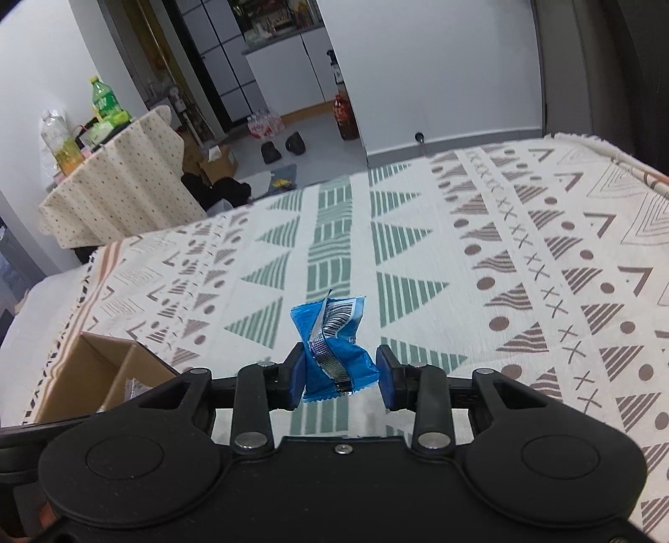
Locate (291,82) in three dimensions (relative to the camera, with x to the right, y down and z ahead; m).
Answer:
(-0.423, -1.561, 2.164)

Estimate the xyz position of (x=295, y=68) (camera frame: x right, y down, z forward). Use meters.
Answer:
(-0.378, -1.644, 2.065)

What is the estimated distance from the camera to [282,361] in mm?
296

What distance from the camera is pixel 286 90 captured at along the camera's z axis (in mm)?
2219

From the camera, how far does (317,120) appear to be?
2228 mm

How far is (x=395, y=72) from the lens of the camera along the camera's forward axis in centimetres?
111.3

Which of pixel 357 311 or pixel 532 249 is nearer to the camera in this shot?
pixel 357 311

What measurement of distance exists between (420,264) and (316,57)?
2398 millimetres

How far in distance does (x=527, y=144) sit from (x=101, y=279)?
0.931 meters

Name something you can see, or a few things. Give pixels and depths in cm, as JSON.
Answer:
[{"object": "blue packet", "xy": [334, 347], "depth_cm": 13.0}]

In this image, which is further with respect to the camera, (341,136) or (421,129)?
(341,136)

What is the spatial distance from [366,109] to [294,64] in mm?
1319

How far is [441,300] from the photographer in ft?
0.933

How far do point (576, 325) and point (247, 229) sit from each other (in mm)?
469

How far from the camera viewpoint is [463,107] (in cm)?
119.4

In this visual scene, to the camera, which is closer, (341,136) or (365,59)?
(365,59)

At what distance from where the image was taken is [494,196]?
0.351 metres

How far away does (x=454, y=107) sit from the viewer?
3.944 ft
